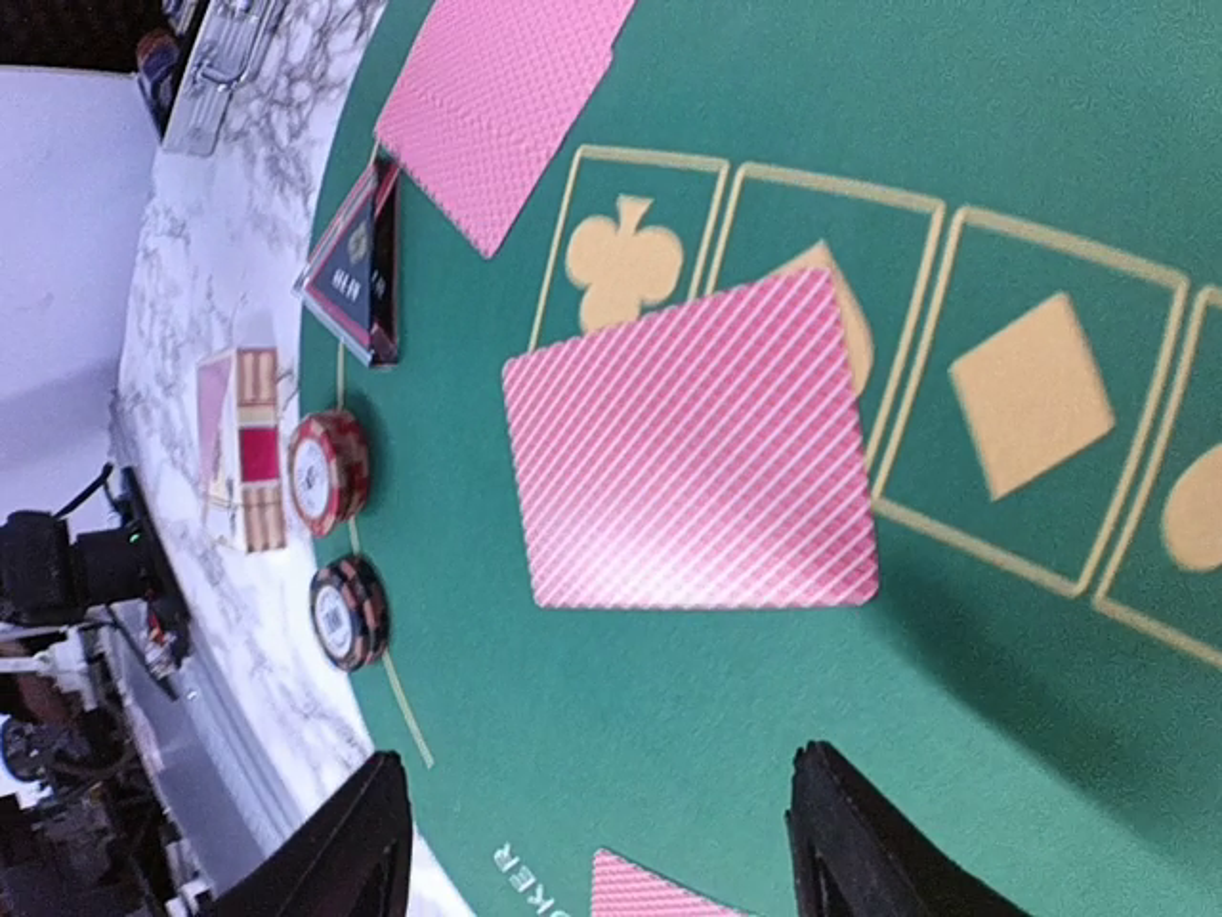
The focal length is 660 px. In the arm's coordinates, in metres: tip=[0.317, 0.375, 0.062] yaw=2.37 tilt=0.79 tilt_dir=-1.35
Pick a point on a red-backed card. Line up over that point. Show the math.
Red-backed card: at (690, 467)
Going straight down, the gripper lands at: (748, 688)
Gap right in the image ≈ -0.014 m
Gap up in the image ≈ 0.046 m
Image right, in the arm's axes = (cos(yaw), sin(yaw)) = (cos(2.37), sin(2.37)) = (-0.717, 0.697)
Image up, in the arm's axes = (-sin(yaw), cos(yaw)) = (-0.697, -0.717)
Move = gap right · image right + gap up · image up = -0.014 · (-0.717, 0.697) + 0.046 · (-0.697, -0.717) = (-0.022, -0.043) m
Target = tip + move = (0.317, 0.375) + (-0.022, -0.043) = (0.295, 0.332) m
Distance to move = √((-0.022)² + (-0.043)²) = 0.048 m
Lined up before the move (within 0.02 m)? 0.048 ≥ 0.02, so no
